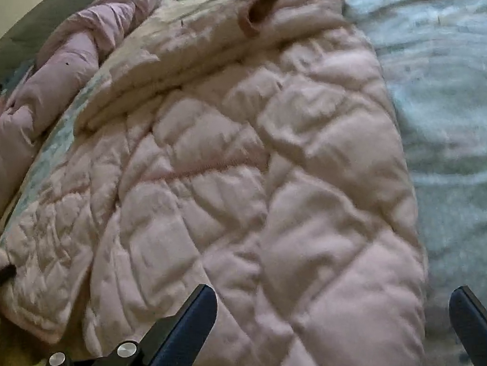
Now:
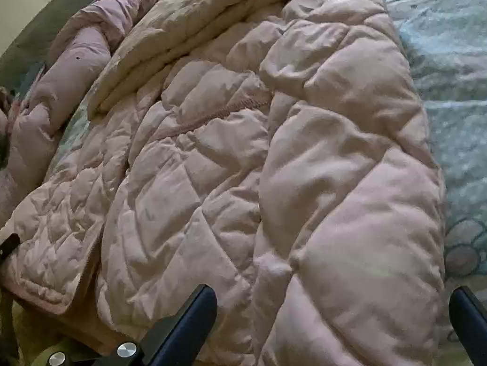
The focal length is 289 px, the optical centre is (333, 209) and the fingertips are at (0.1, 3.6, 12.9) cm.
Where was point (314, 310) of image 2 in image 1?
out of view
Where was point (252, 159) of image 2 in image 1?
[252, 221]
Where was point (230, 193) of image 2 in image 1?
[231, 253]
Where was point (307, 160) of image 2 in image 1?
[309, 234]
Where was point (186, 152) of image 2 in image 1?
[182, 200]
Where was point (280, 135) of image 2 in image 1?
[281, 204]
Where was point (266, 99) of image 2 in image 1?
[264, 158]
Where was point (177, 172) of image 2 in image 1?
[175, 222]
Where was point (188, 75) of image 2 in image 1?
[182, 114]
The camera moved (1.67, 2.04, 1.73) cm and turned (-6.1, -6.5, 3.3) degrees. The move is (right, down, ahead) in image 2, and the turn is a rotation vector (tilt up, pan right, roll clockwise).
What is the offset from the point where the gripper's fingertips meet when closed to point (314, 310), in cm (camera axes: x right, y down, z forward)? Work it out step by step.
Same point in image 1: out of view, so can't triangulate
Estimated depth ~ 9.8 cm
Right of the camera ~ -0.7 cm
Down from the camera ~ 3.6 cm
From the fingertips = (right, down, depth) - fingertips = (-0.7, 3.6, 9.8) - (0.1, 3.6, 12.9) = (-0.8, 0.0, -3.1) cm
If I closed now, would that point be between the fingertips? maybe
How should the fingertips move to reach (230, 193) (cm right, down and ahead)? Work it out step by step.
Same point in image 1: (231, 253)
Lens distortion: small
Corrected for the turn = (231, 253) rotated by (6.1, 6.5, -3.3) degrees = (269, 226)
Parallax in x = 269 - 230 = 39 px
Pixels from centre = 269 - 333 = -64 px
Depth = (focal length * move right - pixels from centre * move ahead) / parallax = (289 * 1.67 - (-64) * 1.73) / 39 = (482.63 - (-110.72)) / 39 = 593.35 / 39 = 15.2 cm
Right of the camera ~ -5.7 cm
Down from the camera ~ -0.9 cm
From the fingertips = (right, down, depth) - fingertips = (-5.7, -0.9, 15.2) - (0.1, 3.6, 12.9) = (-5.8, -4.5, 2.3) cm
If I closed now, would that point be between the fingertips? no
